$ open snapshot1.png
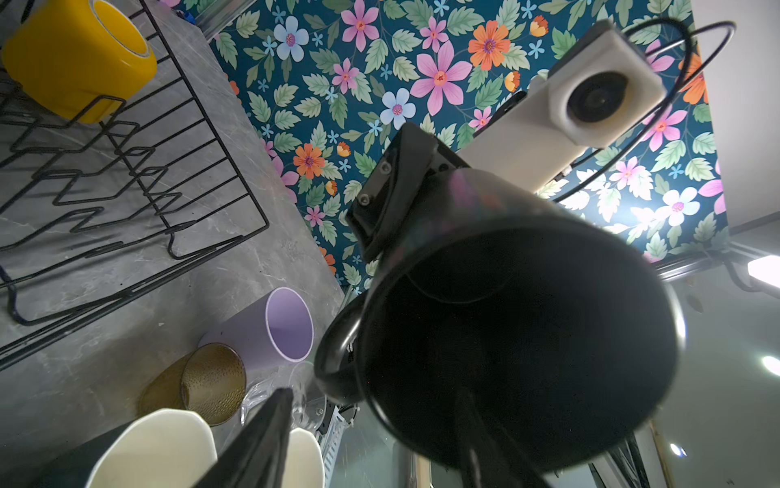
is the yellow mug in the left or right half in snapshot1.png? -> left
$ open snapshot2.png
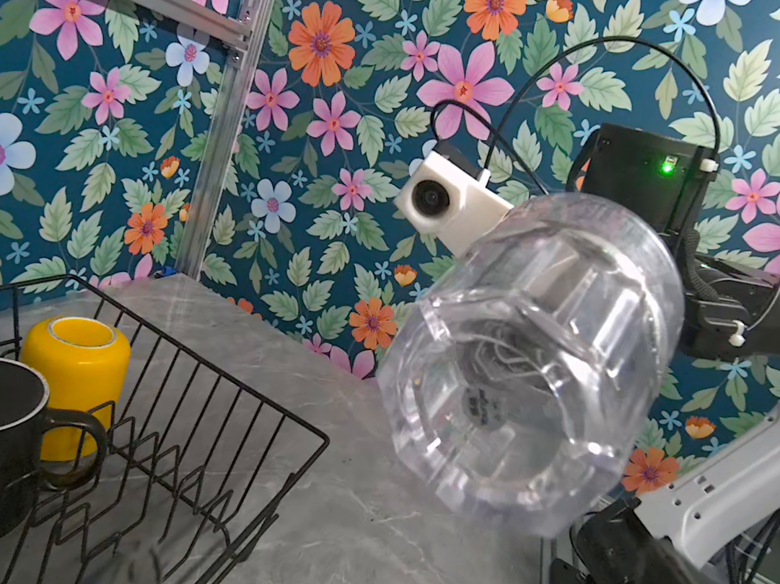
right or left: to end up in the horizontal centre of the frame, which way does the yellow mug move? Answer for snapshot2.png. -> right
